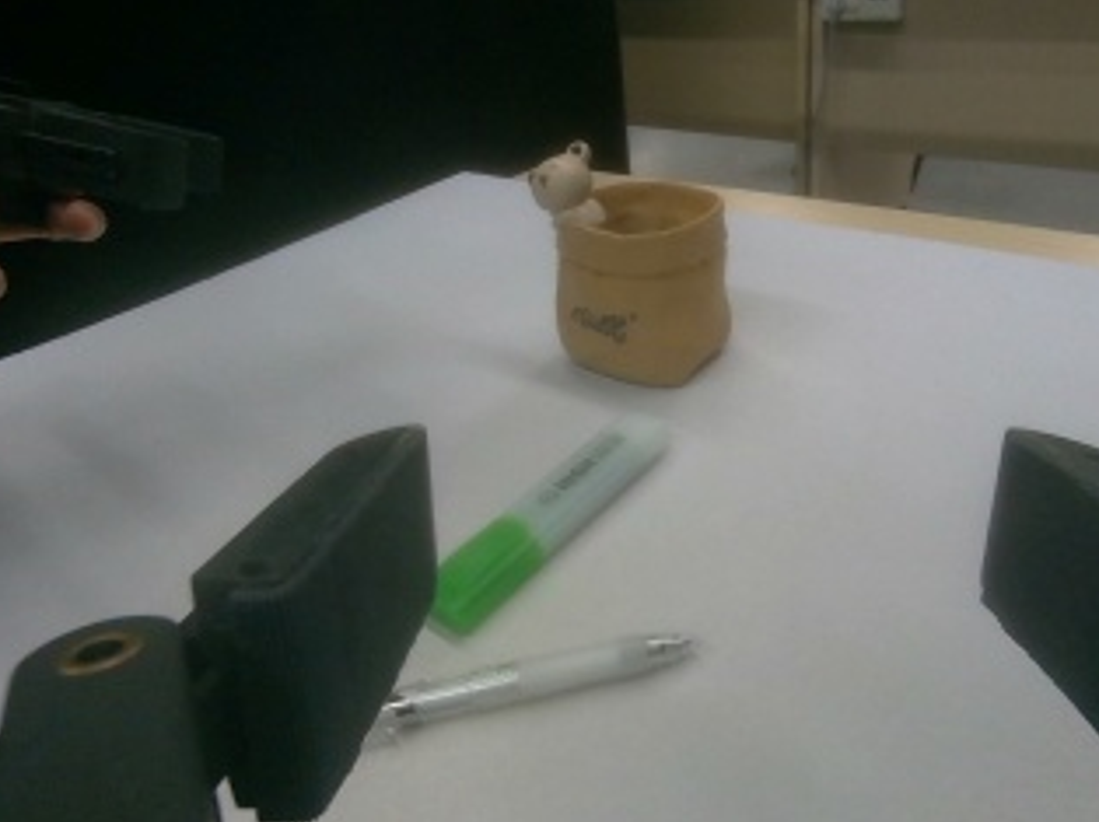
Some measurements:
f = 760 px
Depth of the highlighter at [488, 568] from the viewer? 25.4 cm
For my lab report, what is the width of the tan pot at [642, 299]? 7.7 cm
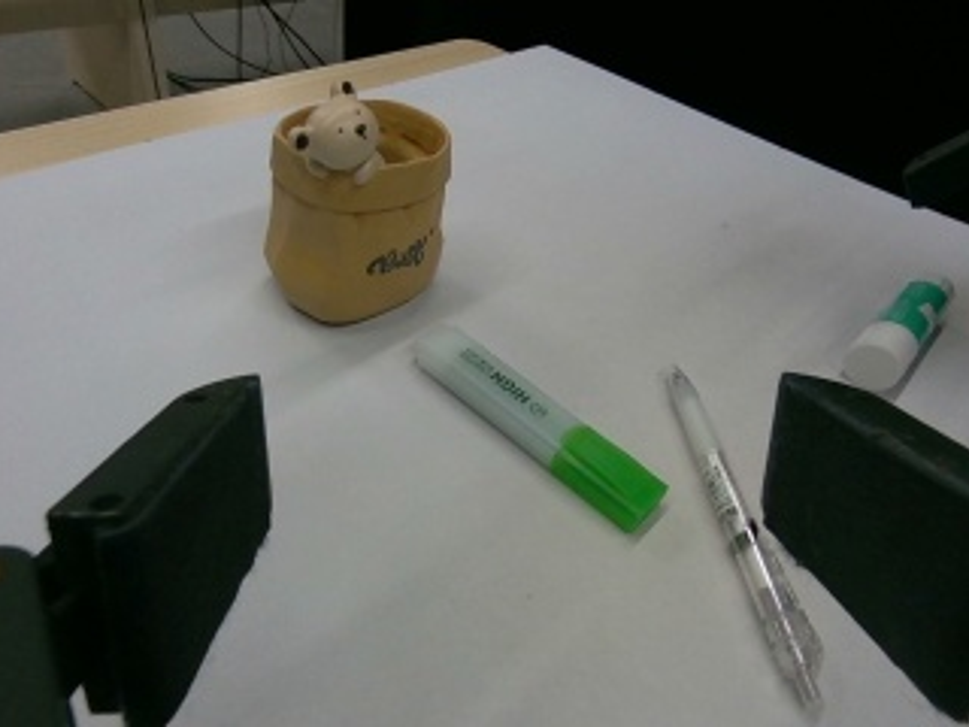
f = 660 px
Depth of the tan pouch-shaped holder at [352, 234] from the viewer? 27.5 cm
